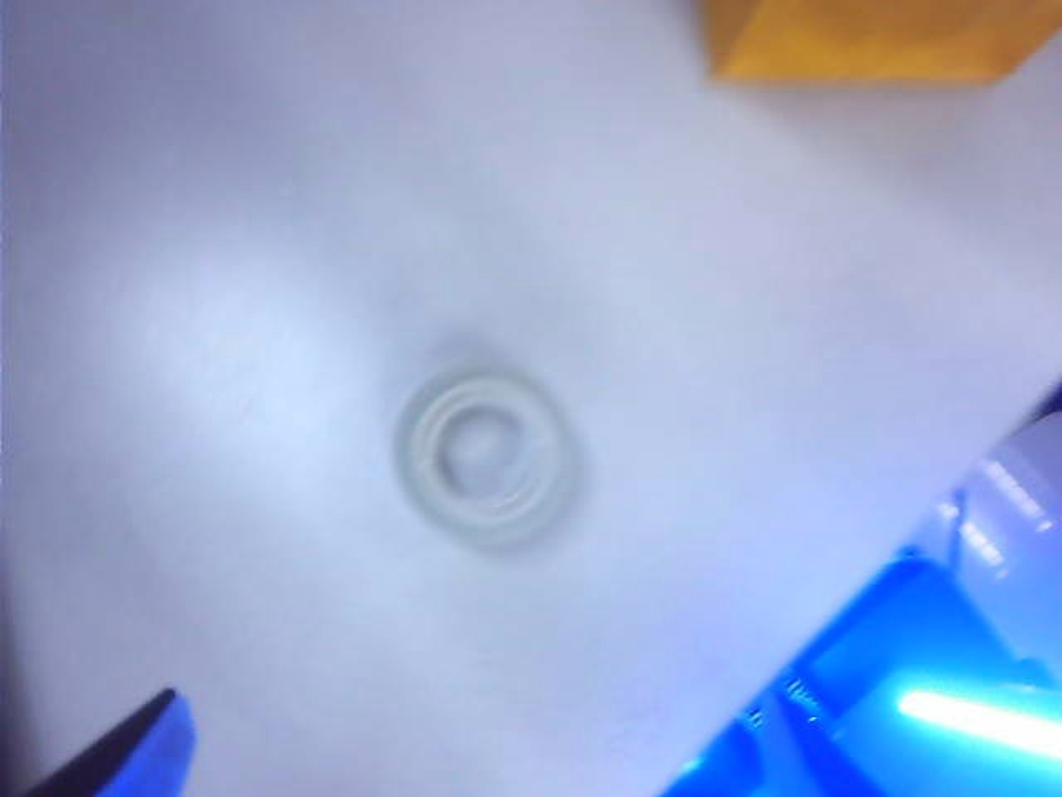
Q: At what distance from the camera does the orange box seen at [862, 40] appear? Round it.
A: Around 0.21 m.
